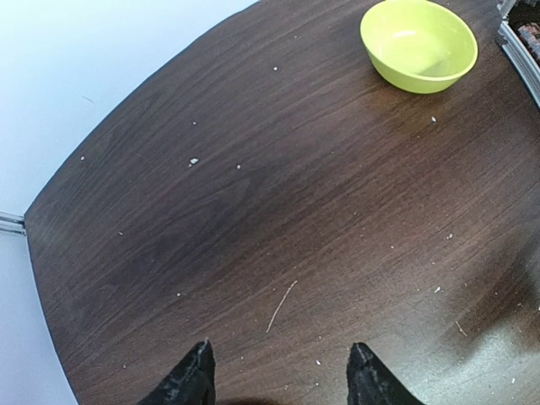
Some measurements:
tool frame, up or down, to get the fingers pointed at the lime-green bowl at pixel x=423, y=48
The gripper should go up.

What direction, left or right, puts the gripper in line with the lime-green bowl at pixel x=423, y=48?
Should be right.

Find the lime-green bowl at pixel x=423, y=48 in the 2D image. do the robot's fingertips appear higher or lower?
The robot's fingertips are lower in the 2D image.

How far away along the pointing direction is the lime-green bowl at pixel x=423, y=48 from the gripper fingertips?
23.2 cm ahead.

